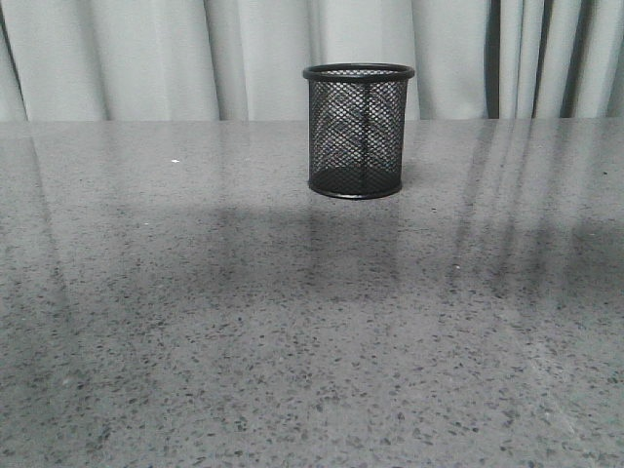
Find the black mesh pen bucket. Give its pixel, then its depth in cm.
(361, 159), 37.0 cm
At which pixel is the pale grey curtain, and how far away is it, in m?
(60, 59), 0.637 m
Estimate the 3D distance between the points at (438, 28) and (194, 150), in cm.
38.3
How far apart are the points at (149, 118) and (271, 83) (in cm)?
19.5
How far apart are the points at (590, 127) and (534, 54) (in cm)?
13.3
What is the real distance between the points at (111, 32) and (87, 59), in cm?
6.1
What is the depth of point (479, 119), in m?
0.71
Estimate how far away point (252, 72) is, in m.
0.65
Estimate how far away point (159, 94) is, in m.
0.70
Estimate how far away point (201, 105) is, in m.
0.66
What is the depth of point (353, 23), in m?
0.63
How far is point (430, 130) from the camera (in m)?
0.72
